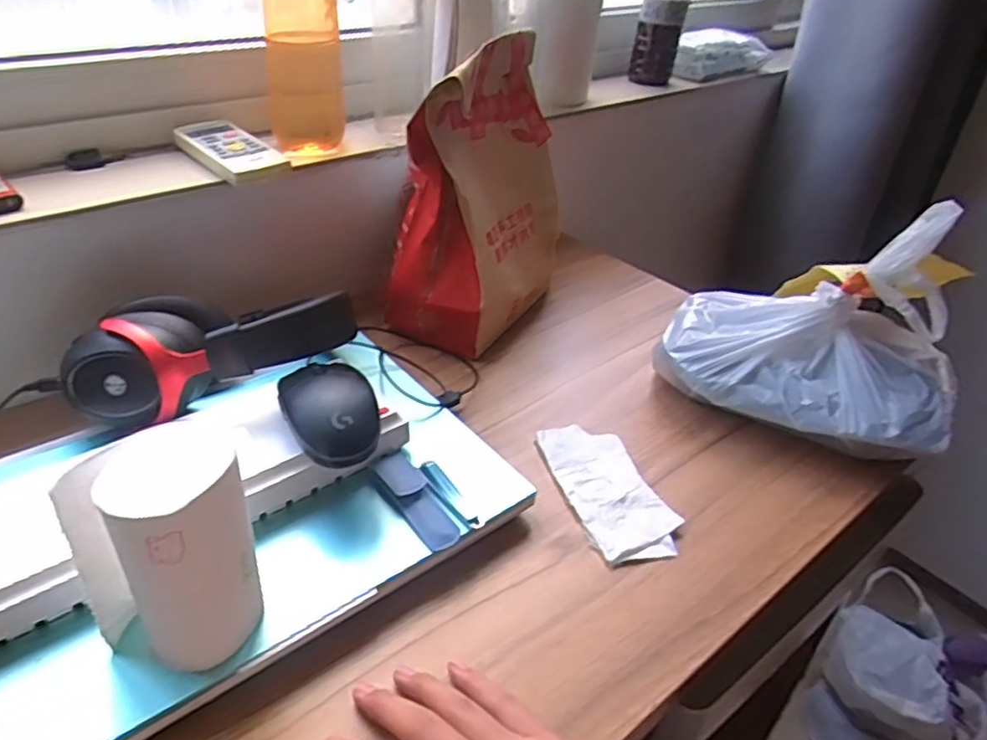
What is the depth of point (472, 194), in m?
0.59
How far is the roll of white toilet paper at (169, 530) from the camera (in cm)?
34.2
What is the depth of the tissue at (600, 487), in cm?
50.1
